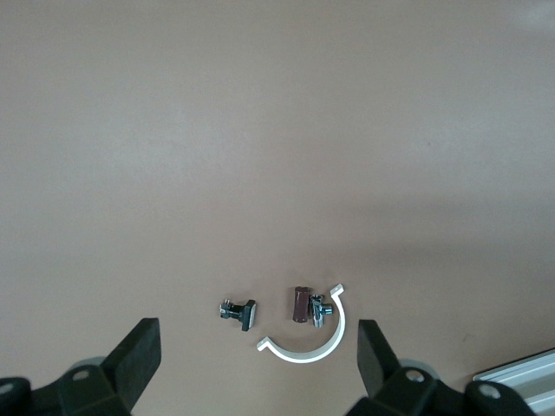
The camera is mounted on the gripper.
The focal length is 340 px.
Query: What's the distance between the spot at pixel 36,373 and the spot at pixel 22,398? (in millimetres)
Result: roughly 735 mm
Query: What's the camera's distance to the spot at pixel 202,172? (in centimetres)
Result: Looks like 60.7 cm.
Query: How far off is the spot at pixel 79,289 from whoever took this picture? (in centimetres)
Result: 63.2 cm or so.
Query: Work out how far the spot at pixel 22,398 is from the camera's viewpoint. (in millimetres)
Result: Somewhere near 96 mm.
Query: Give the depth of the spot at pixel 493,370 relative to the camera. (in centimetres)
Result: Somewhere near 64.9 cm.
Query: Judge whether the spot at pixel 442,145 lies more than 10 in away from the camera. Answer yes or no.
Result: Yes.
